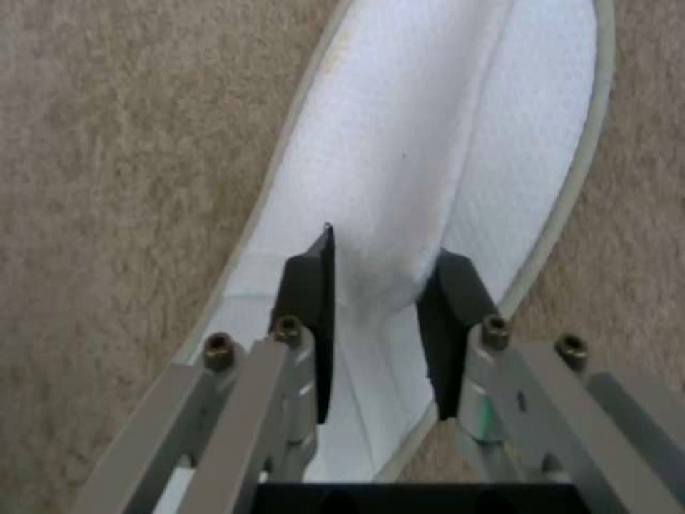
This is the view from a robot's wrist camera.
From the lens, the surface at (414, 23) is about 5 inches away.
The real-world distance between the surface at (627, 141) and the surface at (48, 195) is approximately 10 inches.
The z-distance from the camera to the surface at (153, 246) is 6 inches.
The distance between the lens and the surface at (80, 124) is 6 inches.
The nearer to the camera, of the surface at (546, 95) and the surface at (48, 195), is the surface at (546, 95).
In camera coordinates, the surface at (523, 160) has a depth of 5 inches.
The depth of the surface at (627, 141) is 5 inches.
